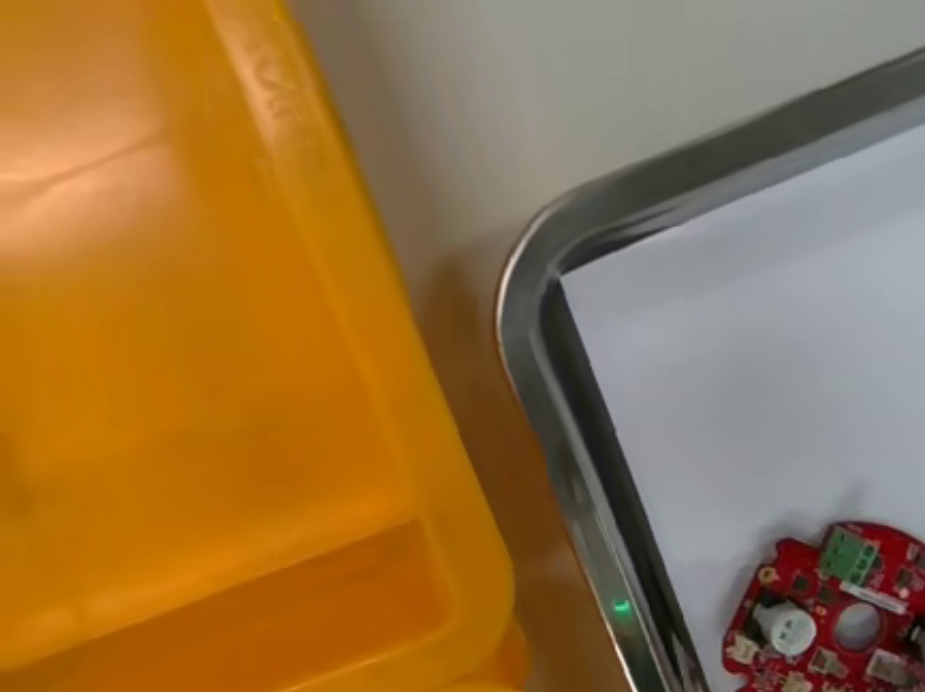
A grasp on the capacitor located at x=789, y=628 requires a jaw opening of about 2.0 cm.
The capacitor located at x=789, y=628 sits 27.3 cm from the camera.
